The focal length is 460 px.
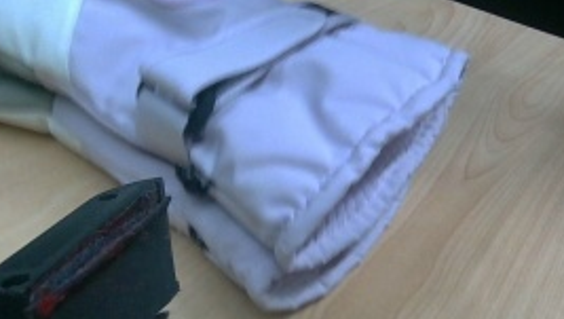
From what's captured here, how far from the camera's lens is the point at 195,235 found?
16.2cm

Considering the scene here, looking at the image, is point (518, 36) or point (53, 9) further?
point (518, 36)

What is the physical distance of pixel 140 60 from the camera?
0.589 ft

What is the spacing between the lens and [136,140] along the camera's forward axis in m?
0.176

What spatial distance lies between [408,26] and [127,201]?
33.6 centimetres

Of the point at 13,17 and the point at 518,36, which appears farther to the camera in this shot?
the point at 518,36

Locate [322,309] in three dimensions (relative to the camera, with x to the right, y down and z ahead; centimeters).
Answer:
(1.5, 5.4, 16.3)

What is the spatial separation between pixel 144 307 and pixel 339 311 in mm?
97

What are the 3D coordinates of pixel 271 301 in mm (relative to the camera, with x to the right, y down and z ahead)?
(-3, 47, 151)

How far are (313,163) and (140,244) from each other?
70 mm

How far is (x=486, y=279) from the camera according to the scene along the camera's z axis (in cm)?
17.3

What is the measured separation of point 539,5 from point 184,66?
401 mm

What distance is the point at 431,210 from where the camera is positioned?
204 millimetres

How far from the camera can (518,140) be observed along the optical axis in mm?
250

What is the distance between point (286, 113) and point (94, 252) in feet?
0.300

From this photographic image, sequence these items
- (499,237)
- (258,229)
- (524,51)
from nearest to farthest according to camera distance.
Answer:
(258,229) → (499,237) → (524,51)

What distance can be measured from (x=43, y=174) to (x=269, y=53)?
0.120 meters

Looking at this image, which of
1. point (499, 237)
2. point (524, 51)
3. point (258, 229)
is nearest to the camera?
point (258, 229)

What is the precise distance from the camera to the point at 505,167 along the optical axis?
0.755ft

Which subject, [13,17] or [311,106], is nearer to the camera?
[311,106]

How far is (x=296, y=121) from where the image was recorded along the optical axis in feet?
0.489

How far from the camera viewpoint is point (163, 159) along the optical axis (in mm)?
174

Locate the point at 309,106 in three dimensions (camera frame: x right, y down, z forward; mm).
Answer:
(10, -17, 153)
